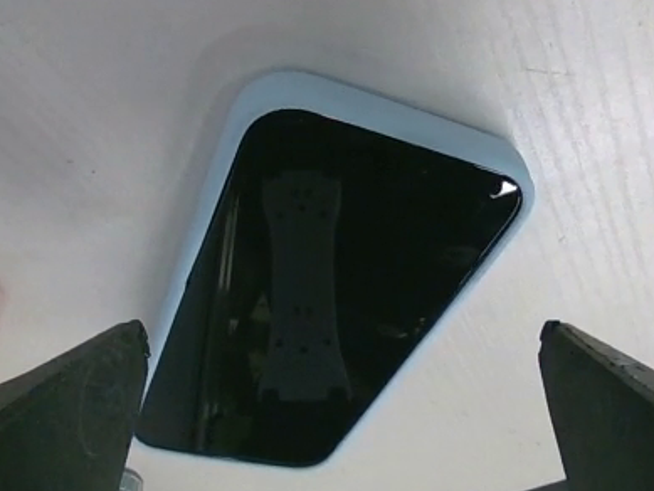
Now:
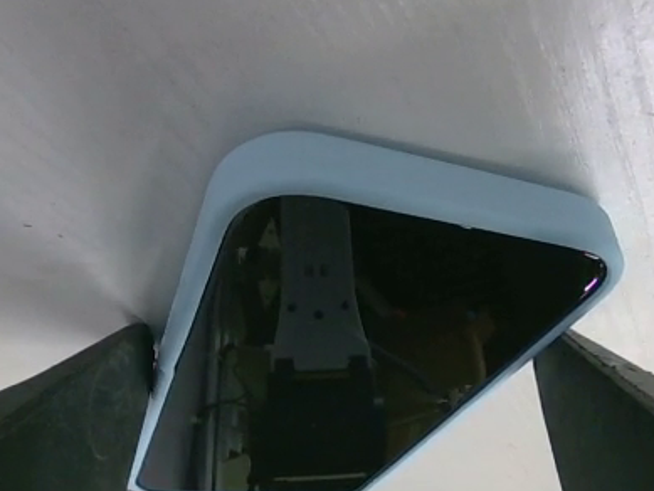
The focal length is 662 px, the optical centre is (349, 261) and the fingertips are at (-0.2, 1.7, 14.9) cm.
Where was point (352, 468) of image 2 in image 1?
[323, 428]
